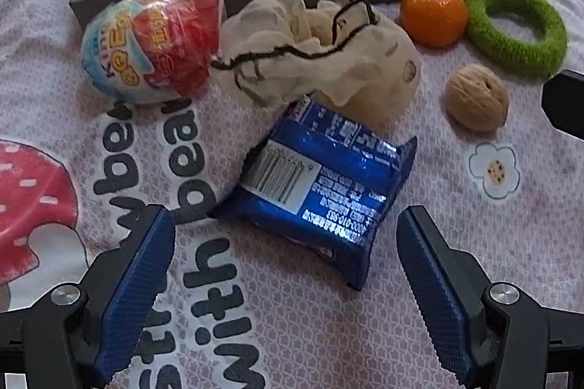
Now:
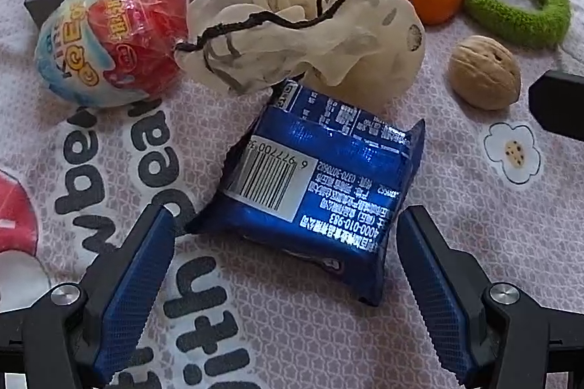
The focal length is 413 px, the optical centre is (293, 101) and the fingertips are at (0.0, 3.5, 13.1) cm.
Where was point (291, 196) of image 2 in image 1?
[296, 194]
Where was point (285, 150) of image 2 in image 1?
[295, 154]
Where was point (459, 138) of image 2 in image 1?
[447, 155]
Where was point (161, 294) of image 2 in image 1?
[182, 266]
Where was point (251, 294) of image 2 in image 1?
[257, 272]
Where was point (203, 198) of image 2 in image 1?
[224, 189]
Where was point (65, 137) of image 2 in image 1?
[104, 128]
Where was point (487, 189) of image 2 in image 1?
[466, 201]
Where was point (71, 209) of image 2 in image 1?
[108, 190]
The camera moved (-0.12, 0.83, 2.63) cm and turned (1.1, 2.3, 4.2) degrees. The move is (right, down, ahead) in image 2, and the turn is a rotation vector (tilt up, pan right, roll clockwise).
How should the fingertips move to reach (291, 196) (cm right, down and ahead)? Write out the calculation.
Same point in image 1: (296, 194)
Lens distortion: small
Corrected for the turn = (296, 194) rotated by (-1.1, -2.3, -4.2) degrees = (287, 203)
Disparity in y = 203 − 196 = 7 px, too small to triangulate
Depth by eye ≈ 13.0 cm
Right of the camera = (x − centre x) × depth / focal length = (291 − 293) × 13.0 / 413 = -0.1 cm
Down from the camera = (y − centre y) × depth / focal length = (196 − 101) × 13.0 / 413 = 3.0 cm
Offset = (right, down, depth) − fingertips = (-0.1, 3.0, 13.0) − (0.0, 3.5, 13.1) = (-0.1, -0.5, -0.1) cm
Would closing now pinch that exact spot? yes
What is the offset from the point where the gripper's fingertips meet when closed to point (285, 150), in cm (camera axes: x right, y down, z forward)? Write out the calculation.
Same point in image 1: (295, 154)
Lens distortion: too large to triangulate
Depth by eye ≈ 13.7 cm
Right of the camera = (x − centre x) × depth / focal length = (285 − 293) × 13.7 / 413 = -0.3 cm
Down from the camera = (y − centre y) × depth / focal length = (150 − 101) × 13.7 / 413 = 1.6 cm
Offset = (right, down, depth) − fingertips = (-0.3, 1.6, 13.7) − (0.0, 3.5, 13.1) = (-0.3, -1.9, 0.6) cm
Would closing now pinch that exact spot? maybe
